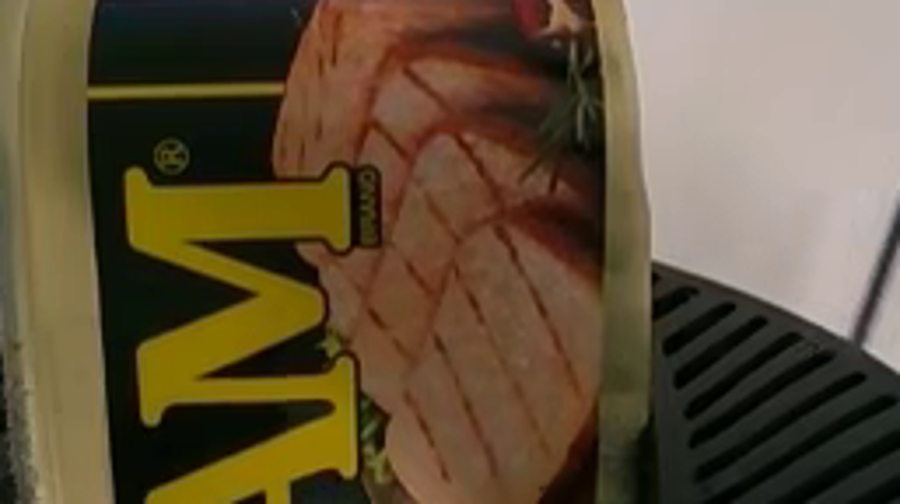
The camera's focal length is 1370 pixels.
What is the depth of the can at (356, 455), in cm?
10.3
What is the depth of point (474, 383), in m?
0.104
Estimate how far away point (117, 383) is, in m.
0.100
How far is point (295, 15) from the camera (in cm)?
10.1
